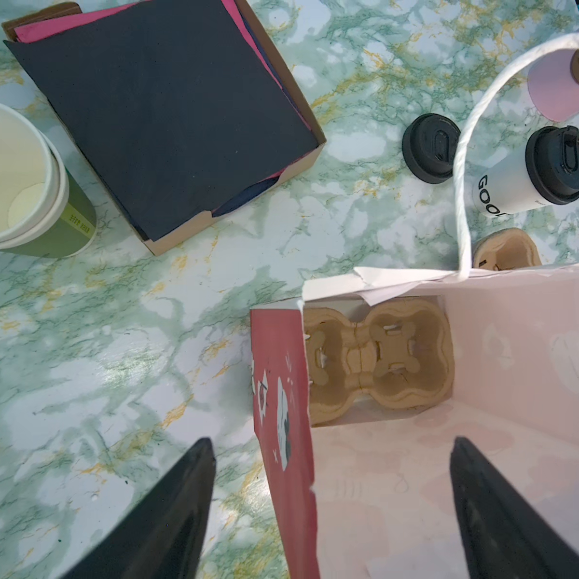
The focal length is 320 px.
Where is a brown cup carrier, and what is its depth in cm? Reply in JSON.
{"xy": [379, 355], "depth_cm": 35.6}
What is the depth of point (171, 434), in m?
0.320
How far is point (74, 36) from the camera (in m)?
0.293
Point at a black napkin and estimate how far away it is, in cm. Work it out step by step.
Position in the image: (157, 119)
Opposite edges: (81, 150), (242, 37)
Span in the image = √((242 − 81)² + (150 − 37)²) = 197 px
Actual span ≈ 19.4 cm
Depth = focal length × actual span ÷ span in the image = 320 × 19.4 ÷ 197 = 31.5 cm
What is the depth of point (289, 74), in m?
0.353
